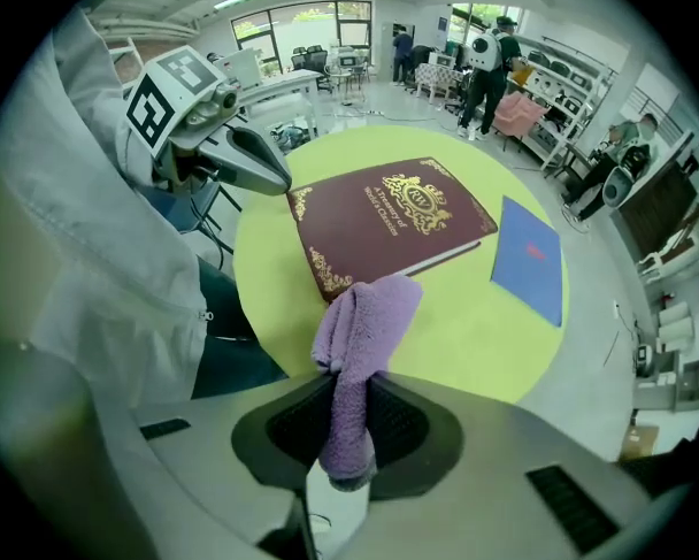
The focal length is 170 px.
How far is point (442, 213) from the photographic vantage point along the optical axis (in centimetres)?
18.2

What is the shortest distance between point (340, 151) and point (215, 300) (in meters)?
0.410

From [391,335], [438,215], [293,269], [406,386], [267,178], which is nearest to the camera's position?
[406,386]

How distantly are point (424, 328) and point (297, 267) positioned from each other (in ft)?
0.572

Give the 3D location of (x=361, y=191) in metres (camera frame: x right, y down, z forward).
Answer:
(0.015, -0.108, 0.198)

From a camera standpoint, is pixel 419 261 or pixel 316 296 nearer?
pixel 419 261

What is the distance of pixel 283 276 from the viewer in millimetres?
219

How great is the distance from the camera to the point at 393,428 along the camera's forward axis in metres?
0.065

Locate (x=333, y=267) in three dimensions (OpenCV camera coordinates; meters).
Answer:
(-0.015, -0.012, 0.163)

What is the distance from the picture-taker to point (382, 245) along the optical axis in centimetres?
17.0

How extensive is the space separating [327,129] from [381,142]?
231.2 centimetres

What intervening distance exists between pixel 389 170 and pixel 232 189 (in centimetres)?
190.9

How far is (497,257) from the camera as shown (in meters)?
0.209

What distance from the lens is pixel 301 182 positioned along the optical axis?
27.8cm

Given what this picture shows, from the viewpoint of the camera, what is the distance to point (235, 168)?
13.6cm

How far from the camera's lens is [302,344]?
0.188m

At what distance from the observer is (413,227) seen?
17.6 cm

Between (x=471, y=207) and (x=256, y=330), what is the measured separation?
0.313 meters

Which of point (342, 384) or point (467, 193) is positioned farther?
point (467, 193)

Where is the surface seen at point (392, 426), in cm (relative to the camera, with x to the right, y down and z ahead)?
(2.1, 6.9, 6.6)

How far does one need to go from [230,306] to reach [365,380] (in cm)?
39.7

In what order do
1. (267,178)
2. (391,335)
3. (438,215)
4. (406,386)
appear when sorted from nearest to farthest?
(406,386)
(391,335)
(267,178)
(438,215)

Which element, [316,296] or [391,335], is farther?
[316,296]
